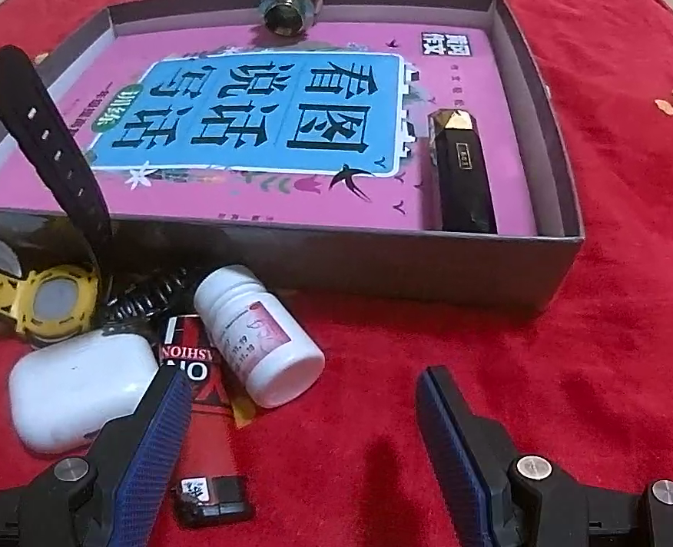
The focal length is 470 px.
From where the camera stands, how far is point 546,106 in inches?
7.44

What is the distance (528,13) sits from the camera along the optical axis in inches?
12.67

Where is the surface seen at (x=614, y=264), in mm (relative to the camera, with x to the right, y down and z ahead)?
(116, -2, 173)

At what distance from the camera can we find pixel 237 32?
308 millimetres

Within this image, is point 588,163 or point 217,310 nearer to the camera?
point 217,310

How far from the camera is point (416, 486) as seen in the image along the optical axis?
0.445 feet

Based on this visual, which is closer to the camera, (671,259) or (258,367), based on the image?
(258,367)

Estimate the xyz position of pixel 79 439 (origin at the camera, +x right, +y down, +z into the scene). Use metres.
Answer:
(-0.087, 0.058, 0.138)

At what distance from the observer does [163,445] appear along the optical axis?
9.4 cm

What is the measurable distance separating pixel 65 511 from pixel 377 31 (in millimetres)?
317

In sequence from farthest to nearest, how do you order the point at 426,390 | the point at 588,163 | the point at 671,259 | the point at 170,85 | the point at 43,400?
the point at 170,85 > the point at 588,163 > the point at 671,259 > the point at 43,400 > the point at 426,390

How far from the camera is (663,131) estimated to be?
22.5cm

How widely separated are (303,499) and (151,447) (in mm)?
64

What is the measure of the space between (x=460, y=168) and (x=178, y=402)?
13.0cm

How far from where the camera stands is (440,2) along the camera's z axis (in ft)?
0.94

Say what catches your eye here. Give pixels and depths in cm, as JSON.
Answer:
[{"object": "grey shallow box", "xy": [393, 271], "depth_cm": 16.3}, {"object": "metal knob", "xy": [290, 4], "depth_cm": 26.9}, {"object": "pink book", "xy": [270, 110], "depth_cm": 24.1}, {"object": "black-and-gold lighter", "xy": [462, 175], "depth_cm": 17.2}, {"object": "spring", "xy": [147, 298], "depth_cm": 16.6}, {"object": "red printed packet", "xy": [201, 356], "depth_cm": 16.2}]

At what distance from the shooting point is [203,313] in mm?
164

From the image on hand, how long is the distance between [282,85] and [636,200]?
0.664 feet
